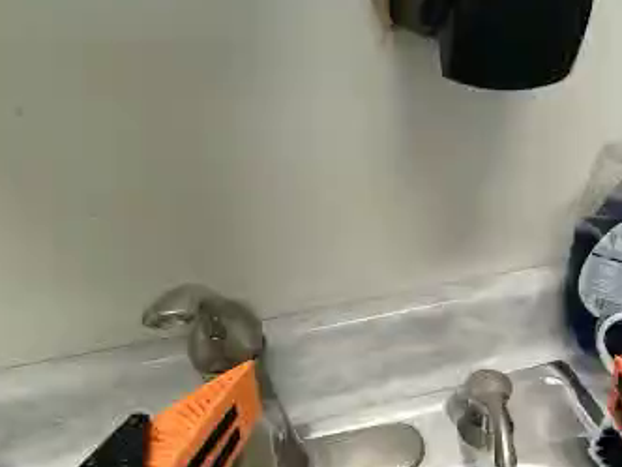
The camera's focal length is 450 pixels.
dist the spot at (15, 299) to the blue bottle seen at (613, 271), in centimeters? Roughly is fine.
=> 50 centimeters.
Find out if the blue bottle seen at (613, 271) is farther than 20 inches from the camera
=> No.
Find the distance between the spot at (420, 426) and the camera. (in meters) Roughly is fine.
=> 0.41 meters.
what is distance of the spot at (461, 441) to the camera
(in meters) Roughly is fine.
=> 0.39 meters.
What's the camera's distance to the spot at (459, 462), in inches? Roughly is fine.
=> 15 inches.
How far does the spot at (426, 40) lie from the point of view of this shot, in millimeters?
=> 332 millimeters.
